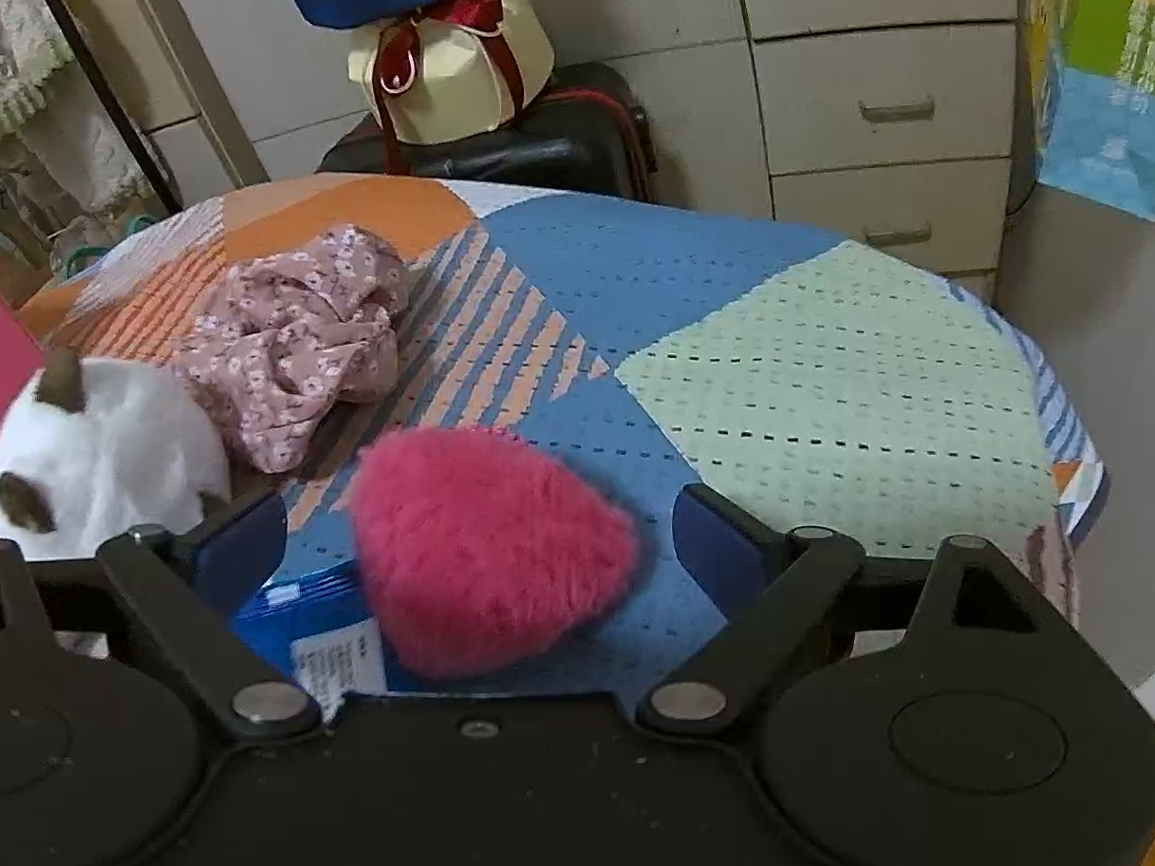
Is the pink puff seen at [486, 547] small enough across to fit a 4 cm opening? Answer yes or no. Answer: no
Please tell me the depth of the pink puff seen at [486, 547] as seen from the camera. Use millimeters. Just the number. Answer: 142
